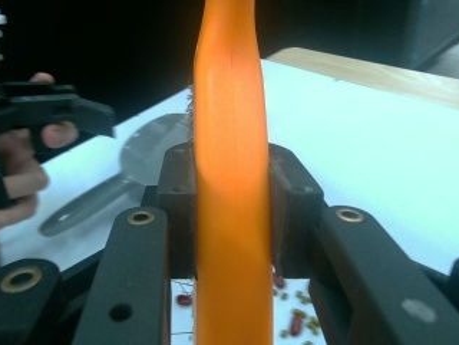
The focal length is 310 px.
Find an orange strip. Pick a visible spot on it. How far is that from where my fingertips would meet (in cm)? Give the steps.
Where the fingertips would meet: at (227, 196), depth ≈ 11.2 cm
Orange strip: at (234, 308), depth ≈ 8.5 cm
Forward = object depth - fingertip depth = 8.5 - 11.2 = -2.7 cm
Right of the fingertips ≈ 0.0 cm
Down from the fingertips ≈ 2.9 cm
Straight-line distance = √(forward² + right² + down²) = √((-2.7)² + 0.0² + 2.9²) = 4.0 cm
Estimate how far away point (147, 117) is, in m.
0.513
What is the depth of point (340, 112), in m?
0.395
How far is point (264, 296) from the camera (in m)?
0.088
